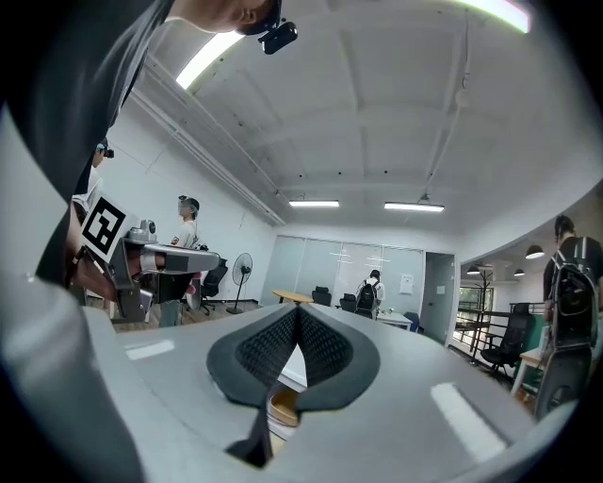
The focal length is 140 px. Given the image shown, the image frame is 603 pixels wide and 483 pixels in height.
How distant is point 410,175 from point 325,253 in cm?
296.9

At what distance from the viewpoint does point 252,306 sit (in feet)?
12.508

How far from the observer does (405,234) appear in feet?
11.314

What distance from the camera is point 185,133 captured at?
171.0cm

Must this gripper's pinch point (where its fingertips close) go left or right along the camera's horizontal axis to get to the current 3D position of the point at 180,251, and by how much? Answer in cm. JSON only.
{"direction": "left", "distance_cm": 13.8}

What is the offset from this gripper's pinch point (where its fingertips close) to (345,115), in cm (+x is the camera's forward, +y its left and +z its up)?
(184.4, -77.4, 215.5)

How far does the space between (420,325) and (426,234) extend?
249.6 cm

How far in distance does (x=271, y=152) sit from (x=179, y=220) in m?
2.598

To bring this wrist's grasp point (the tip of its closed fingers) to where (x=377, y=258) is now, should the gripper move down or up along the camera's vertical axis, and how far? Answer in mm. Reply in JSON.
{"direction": "down", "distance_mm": 486}

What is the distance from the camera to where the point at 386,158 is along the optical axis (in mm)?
2525

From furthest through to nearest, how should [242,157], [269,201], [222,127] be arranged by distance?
1. [269,201]
2. [242,157]
3. [222,127]

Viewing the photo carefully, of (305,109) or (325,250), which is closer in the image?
(305,109)

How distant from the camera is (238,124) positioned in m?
2.480

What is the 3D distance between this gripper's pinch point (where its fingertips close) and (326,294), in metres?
3.675

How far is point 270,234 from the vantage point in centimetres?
483.9

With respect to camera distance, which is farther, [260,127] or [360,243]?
[360,243]

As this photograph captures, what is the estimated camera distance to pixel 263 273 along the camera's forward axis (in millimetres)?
4546

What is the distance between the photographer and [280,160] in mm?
3394

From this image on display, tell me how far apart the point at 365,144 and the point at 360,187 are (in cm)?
118.8

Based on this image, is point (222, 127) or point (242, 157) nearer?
point (222, 127)

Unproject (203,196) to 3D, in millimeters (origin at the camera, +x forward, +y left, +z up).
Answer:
(2796, 2203, 932)

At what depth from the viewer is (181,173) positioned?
229.5 centimetres

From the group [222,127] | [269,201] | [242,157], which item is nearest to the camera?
[222,127]

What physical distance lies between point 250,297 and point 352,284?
3041mm

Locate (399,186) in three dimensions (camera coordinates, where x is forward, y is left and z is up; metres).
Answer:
(2.984, -2.407, 1.264)

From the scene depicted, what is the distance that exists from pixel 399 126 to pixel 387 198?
80.36 inches

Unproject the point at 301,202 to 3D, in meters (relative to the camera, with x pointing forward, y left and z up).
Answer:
(3.254, -0.030, 0.827)
